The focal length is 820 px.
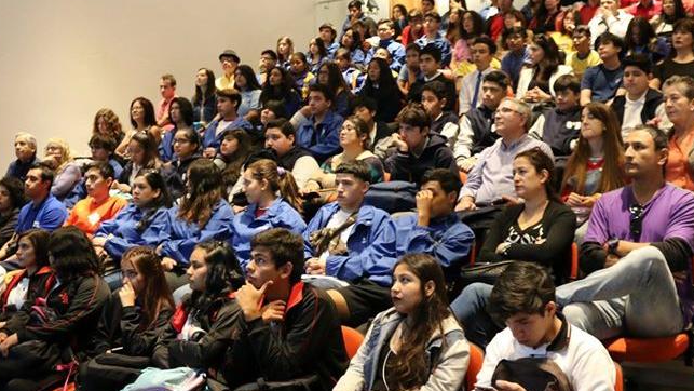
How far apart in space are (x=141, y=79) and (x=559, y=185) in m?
6.51

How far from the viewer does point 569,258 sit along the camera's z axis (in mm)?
3571

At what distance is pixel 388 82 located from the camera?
23.4 feet

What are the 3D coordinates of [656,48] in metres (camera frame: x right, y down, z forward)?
(2.67, -1.27, 7.01)

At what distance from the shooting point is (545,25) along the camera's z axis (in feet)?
29.2

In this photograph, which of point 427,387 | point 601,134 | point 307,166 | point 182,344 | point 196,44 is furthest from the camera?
point 196,44

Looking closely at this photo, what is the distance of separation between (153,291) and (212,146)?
351 centimetres

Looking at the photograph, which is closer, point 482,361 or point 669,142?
point 482,361

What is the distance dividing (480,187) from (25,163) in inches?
172

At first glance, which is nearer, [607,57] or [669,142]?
[669,142]

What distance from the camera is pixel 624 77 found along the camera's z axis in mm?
5464

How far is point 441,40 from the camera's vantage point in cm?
870

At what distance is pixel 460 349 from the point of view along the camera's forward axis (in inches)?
114

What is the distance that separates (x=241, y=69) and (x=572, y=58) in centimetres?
369

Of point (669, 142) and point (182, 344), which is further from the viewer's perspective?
point (669, 142)

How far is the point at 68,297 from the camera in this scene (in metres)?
4.31

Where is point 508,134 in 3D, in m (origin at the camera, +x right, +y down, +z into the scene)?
(0.91, -0.34, 4.61)

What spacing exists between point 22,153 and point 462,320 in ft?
16.7

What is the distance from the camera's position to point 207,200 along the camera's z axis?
489 cm

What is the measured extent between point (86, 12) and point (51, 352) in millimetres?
6166

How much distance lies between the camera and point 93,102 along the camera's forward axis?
30.9 ft

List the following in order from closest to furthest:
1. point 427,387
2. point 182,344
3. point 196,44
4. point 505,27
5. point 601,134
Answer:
point 427,387 → point 182,344 → point 601,134 → point 505,27 → point 196,44

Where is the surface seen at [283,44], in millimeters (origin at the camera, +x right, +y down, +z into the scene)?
(-774, -1830, 9886)
